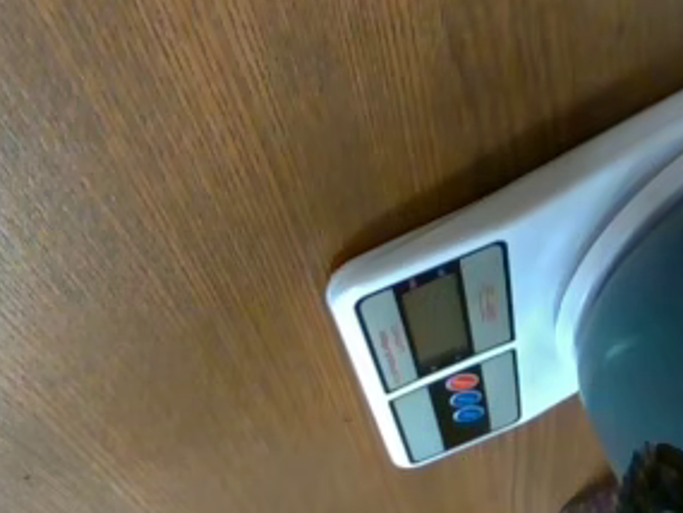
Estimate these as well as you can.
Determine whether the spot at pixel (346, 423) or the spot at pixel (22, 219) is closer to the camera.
spot at pixel (22, 219)
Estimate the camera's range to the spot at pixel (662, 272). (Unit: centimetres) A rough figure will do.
26
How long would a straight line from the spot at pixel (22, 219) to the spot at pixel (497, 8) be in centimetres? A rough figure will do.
15
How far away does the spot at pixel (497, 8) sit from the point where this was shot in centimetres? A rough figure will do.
23
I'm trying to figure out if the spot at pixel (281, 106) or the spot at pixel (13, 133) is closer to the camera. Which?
spot at pixel (13, 133)
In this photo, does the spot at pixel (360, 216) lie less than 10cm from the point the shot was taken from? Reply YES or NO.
NO.
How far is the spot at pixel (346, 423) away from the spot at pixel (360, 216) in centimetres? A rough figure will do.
13
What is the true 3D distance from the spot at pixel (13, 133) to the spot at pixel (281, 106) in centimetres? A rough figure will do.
7
